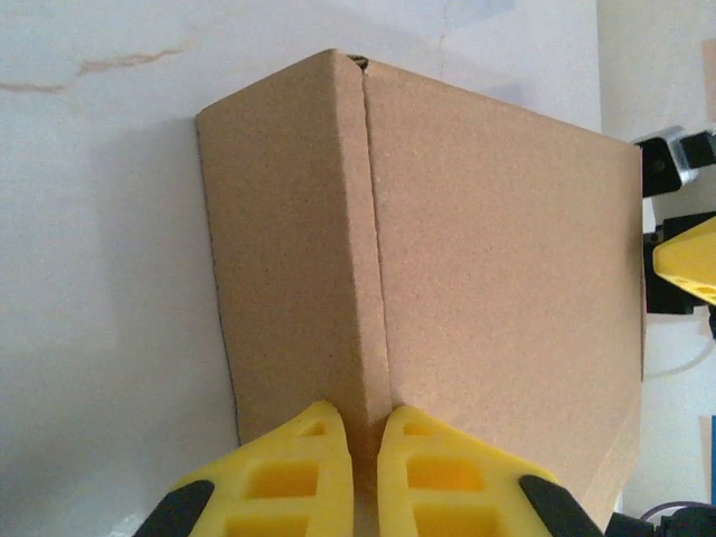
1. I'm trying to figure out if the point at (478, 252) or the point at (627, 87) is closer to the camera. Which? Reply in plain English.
For the point at (478, 252) versus the point at (627, 87), closer to the camera is the point at (478, 252).
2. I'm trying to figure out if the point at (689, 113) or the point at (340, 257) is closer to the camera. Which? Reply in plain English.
For the point at (689, 113) versus the point at (340, 257), closer to the camera is the point at (340, 257).
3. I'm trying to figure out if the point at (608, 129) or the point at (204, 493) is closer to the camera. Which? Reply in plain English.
For the point at (608, 129) versus the point at (204, 493), closer to the camera is the point at (204, 493).
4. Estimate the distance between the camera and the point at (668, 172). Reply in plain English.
The distance from the camera to the point at (668, 172) is 294 millimeters.
